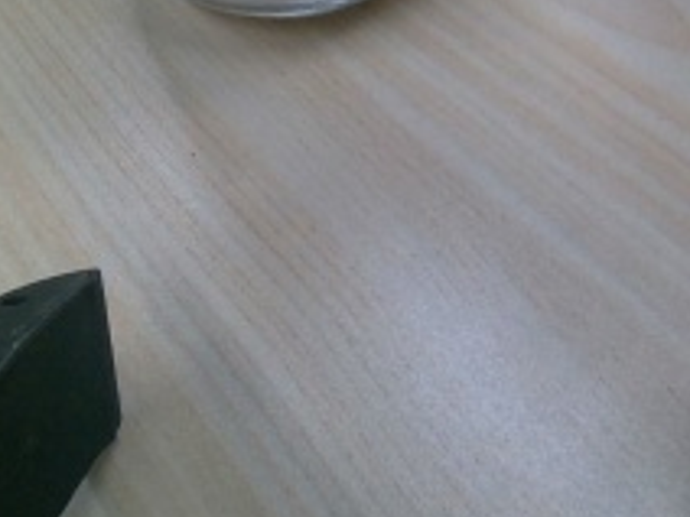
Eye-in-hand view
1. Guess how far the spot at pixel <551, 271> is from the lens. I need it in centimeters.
Approximately 12.1 cm.
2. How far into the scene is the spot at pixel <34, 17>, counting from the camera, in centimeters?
Approximately 15.3 cm.
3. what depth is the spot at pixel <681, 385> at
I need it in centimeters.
Approximately 11.2 cm.
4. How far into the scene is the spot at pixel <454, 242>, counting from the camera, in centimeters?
Approximately 12.4 cm.
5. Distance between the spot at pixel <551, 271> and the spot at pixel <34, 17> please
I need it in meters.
Approximately 0.119 m.
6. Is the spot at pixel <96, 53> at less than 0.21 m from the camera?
Yes.
